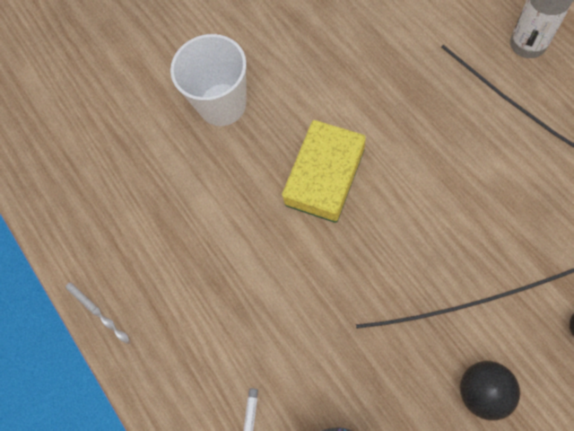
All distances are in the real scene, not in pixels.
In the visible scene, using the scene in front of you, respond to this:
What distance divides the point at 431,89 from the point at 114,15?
0.440 m

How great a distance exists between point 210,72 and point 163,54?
0.303 ft

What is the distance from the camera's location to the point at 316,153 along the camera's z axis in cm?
67.3

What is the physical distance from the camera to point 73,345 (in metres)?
1.505

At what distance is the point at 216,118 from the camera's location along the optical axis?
28.01 inches

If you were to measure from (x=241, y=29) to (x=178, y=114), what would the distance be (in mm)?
146

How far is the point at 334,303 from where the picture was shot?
650mm

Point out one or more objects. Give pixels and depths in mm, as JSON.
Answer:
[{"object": "ball", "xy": [490, 391], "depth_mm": 553}]

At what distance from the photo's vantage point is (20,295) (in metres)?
1.561

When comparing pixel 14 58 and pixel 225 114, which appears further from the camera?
pixel 14 58

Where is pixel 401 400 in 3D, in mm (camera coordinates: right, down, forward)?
(119, 192, 610)

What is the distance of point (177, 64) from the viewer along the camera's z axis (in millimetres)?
677

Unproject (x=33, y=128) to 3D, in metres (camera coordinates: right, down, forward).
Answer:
(-0.327, -0.112, 0.759)

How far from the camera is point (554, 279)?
63.4 cm

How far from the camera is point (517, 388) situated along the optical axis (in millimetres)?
561

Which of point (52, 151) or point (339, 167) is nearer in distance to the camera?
point (339, 167)

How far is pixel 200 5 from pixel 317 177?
31.7 cm
